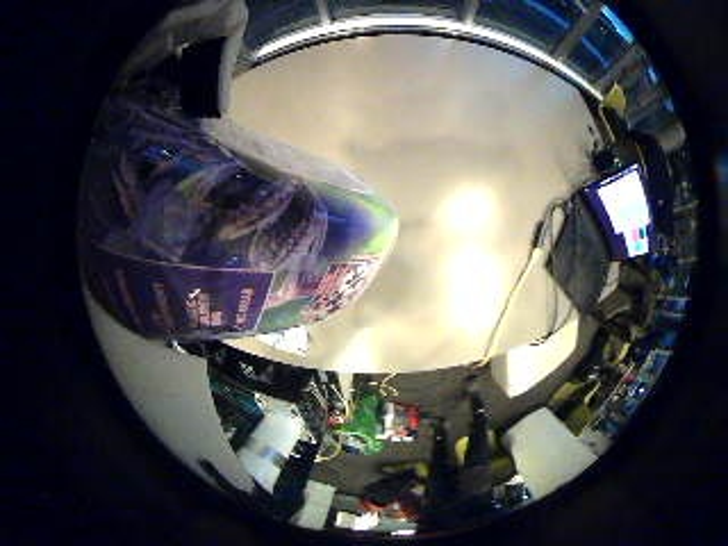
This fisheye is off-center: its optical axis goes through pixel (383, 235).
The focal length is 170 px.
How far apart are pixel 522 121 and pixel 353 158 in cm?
46.0

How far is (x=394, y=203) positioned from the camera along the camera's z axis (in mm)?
323

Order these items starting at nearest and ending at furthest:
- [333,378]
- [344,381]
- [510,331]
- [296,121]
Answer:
[510,331]
[296,121]
[333,378]
[344,381]

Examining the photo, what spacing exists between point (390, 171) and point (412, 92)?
22.3cm

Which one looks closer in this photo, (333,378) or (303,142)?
(303,142)

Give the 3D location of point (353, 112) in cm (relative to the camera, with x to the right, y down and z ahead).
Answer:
(-7.6, -26.1, 34.0)

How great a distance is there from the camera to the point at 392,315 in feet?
0.999

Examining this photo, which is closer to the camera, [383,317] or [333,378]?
[383,317]

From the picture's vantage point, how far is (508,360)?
59.6cm

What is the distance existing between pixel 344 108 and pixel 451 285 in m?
0.449

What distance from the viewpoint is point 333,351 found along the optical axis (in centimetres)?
29.8

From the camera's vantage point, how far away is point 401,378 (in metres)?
0.920

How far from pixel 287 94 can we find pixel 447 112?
0.427 metres

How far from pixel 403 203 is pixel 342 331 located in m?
0.280

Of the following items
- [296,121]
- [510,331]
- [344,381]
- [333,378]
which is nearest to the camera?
[510,331]

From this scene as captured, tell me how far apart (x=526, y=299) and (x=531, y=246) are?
0.120m

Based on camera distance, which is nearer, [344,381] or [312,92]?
[312,92]

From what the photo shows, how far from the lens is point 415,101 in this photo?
13.35 inches

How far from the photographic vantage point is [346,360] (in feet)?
0.971

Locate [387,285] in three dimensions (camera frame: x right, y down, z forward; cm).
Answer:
(0.2, 10.7, 31.0)

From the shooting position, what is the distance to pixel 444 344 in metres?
0.296

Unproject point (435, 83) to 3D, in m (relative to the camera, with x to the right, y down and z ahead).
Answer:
(0.124, -0.369, 0.343)

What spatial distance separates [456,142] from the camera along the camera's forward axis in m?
0.331
